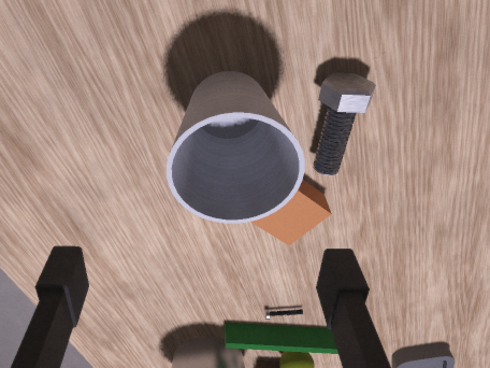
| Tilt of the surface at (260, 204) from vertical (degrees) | 9 deg |
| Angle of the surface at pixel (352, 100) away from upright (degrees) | 89 deg |
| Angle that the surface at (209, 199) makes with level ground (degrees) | 81 deg |
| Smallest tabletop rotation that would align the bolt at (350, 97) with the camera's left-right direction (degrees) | 84 deg |
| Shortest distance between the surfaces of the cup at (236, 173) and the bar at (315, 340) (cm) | 24cm |
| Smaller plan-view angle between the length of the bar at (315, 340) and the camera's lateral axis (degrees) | 10 deg |
